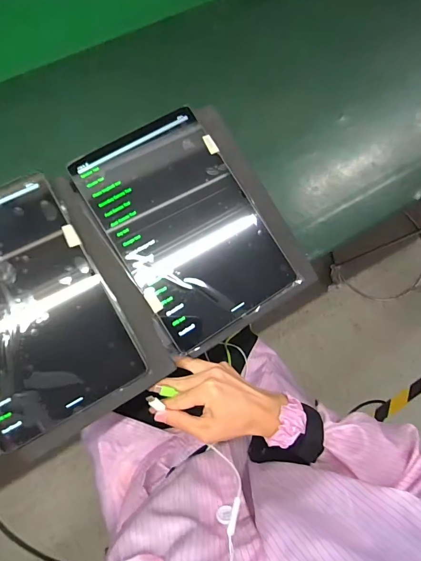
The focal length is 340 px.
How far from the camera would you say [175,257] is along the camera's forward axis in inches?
15.48

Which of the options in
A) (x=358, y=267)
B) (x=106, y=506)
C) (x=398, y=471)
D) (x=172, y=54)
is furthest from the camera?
(x=358, y=267)

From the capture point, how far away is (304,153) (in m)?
0.529

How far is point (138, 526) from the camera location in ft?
0.990

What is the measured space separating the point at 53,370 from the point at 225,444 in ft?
0.721

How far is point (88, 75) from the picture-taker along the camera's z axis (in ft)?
1.542

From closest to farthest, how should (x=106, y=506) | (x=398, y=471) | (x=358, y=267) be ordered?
(x=398, y=471), (x=106, y=506), (x=358, y=267)

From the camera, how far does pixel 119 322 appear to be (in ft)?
1.236

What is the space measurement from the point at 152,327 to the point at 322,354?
0.979m

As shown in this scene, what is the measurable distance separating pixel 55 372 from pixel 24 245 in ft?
0.463

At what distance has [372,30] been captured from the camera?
0.532 meters

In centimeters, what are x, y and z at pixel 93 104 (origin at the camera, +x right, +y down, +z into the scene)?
(-16.7, -25.1, 48.7)

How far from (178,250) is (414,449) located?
346 mm

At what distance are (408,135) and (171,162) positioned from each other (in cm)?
35.6

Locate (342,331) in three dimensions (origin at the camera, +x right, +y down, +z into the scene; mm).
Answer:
(473, 183, 1224)

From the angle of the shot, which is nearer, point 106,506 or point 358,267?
point 106,506

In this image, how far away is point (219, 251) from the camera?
0.402 metres

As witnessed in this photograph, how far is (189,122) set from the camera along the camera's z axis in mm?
417

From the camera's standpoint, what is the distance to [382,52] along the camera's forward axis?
1.736ft

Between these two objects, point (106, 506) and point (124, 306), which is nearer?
point (124, 306)

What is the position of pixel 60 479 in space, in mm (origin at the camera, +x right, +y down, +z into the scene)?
(-445, 592, 1014)

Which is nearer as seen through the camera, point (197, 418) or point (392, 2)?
point (197, 418)

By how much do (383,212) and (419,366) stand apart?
98.1 cm
